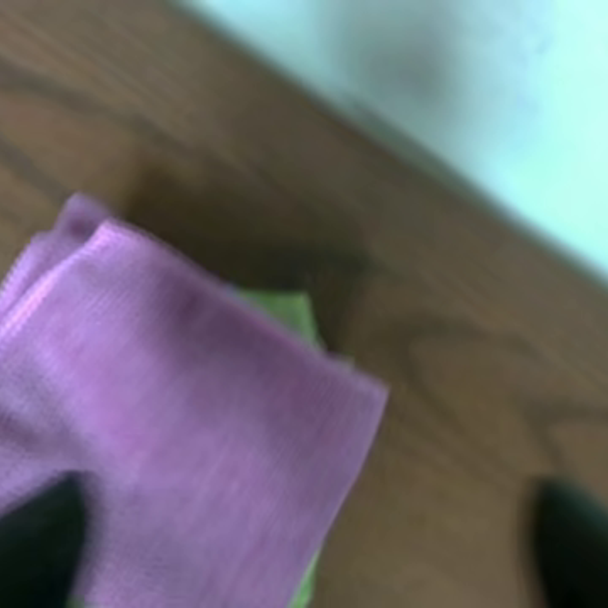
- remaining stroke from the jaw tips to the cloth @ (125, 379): 84 mm
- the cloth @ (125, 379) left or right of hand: left
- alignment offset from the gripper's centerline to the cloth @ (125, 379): left by 60 mm, then down by 31 mm
